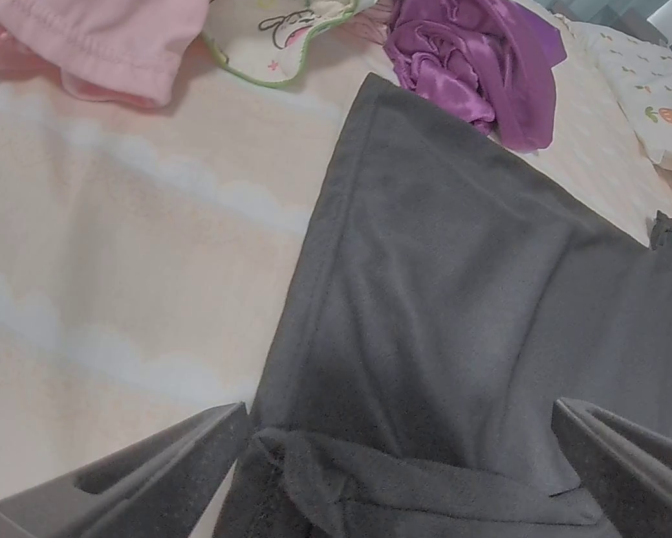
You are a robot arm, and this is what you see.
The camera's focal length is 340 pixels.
**Question:** Determine whether pixel [541, 161] is positioned at a distance of less than 18 inches from the camera.
Options: Yes | No
**Answer:** Yes

**Question:** Depth reading at pixel [370, 421]?
Options: 5 inches | 9 inches
**Answer:** 5 inches

**Question:** How far into the scene is pixel [375, 332], counting from the camera?
Options: 5 inches | 3 inches
**Answer:** 5 inches

**Question:** How far does the camera sit from pixel [543, 335]?
Options: 7 inches | 4 inches
**Answer:** 7 inches

**Question:** What's the camera depth reading for pixel [284, 456]?
Options: 4 inches | 3 inches
**Answer:** 4 inches

**Question:** From pixel [284, 456], how far is pixel [541, 161]?
Options: 1 inch | 3 inches | 12 inches | 6 inches
**Answer:** 12 inches

**Question:** What is the distance between the camera and pixel [270, 505]?
Options: 2 inches | 4 inches
**Answer:** 4 inches

